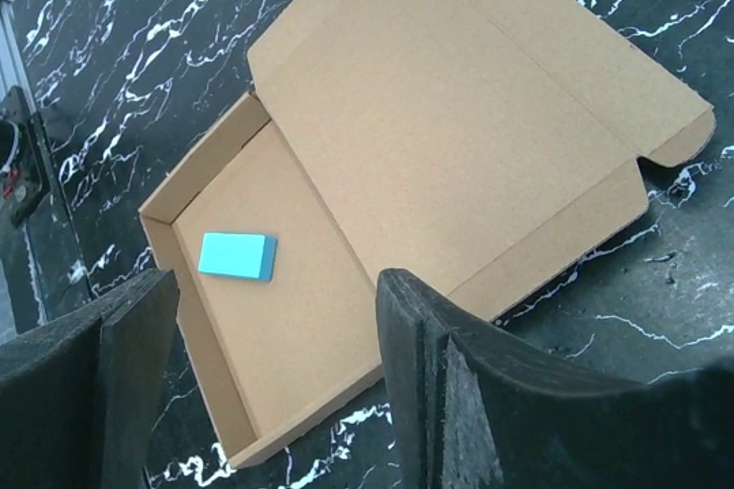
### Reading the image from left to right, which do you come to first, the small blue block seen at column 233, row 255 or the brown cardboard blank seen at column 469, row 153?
The small blue block

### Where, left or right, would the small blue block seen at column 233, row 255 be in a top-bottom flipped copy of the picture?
Left

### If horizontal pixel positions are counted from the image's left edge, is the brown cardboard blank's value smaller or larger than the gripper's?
Larger

